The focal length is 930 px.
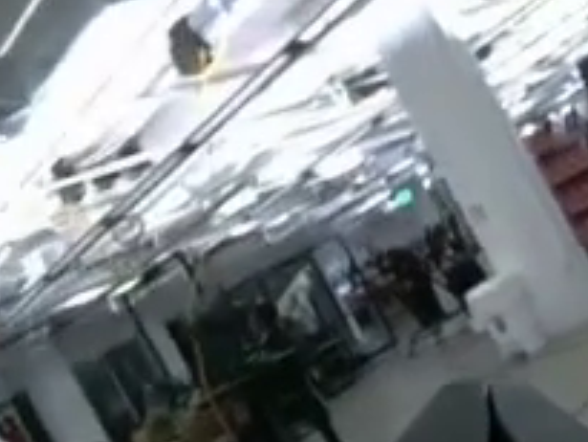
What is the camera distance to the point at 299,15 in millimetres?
6164

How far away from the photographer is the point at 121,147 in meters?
6.45

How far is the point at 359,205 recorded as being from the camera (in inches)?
260.73

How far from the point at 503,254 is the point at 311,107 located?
1781 mm

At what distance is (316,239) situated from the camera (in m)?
6.56

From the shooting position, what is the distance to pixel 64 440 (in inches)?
238.45

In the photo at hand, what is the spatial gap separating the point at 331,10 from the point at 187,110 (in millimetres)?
1182

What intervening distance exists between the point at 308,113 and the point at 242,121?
46.2cm

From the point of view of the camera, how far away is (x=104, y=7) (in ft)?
16.77

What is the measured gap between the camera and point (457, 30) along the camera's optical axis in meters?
5.93

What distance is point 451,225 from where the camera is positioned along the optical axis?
21.373 ft

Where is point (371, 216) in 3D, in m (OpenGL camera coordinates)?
(0.563, 0.028, -6.577)

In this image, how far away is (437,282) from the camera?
6454 millimetres

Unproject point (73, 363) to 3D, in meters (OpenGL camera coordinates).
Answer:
(-1.409, -0.926, -6.198)

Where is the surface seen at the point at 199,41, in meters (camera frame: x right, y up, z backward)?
(-0.569, 1.116, -5.994)

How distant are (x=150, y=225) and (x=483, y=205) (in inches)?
88.76
